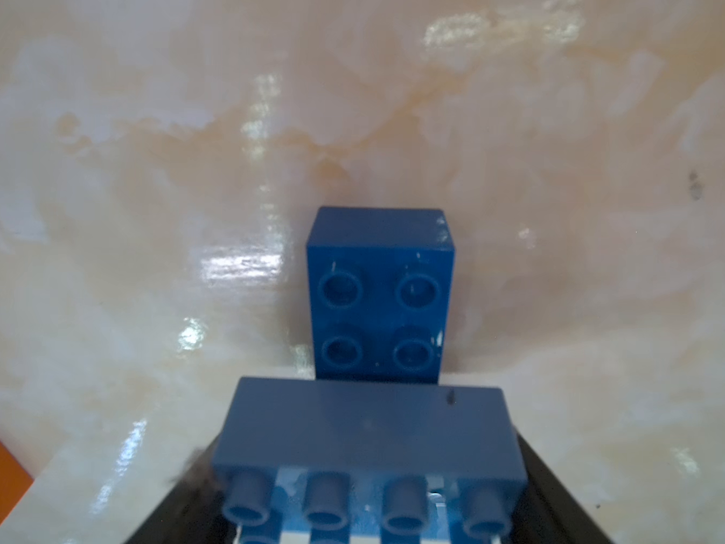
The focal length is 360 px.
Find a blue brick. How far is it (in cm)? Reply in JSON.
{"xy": [379, 253], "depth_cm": 7.2}
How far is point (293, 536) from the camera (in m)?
0.150
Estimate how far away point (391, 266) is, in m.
0.073
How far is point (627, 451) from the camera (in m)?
0.123
